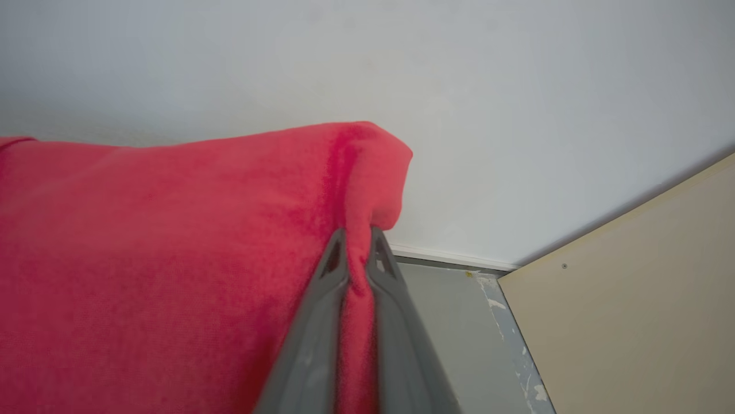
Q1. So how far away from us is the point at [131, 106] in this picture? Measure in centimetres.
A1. 28.8

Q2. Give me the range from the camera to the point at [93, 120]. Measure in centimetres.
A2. 29.2

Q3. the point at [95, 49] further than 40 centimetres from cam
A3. no

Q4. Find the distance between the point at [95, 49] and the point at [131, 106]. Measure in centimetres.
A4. 5.7

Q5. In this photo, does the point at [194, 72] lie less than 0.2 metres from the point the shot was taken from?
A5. no

